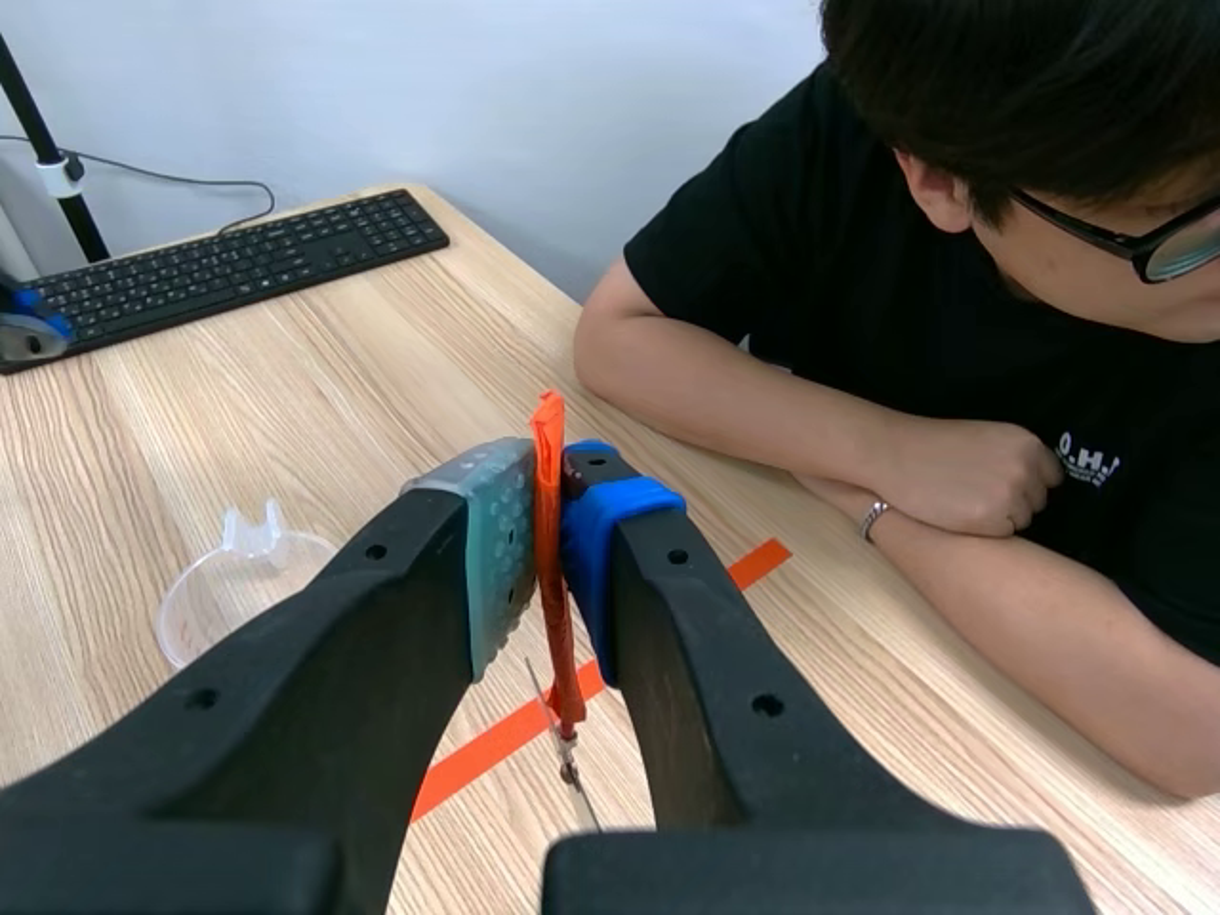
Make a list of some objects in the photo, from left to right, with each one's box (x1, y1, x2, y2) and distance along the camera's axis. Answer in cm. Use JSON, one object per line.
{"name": "black metal pole", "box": [0, 34, 111, 263], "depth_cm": 74.3}
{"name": "black keyboard", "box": [27, 191, 450, 358], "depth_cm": 67.2}
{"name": "clear plastic bowl", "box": [156, 499, 337, 669], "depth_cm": 50.4}
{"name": "orange tape strip", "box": [412, 539, 791, 822], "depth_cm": 41.7}

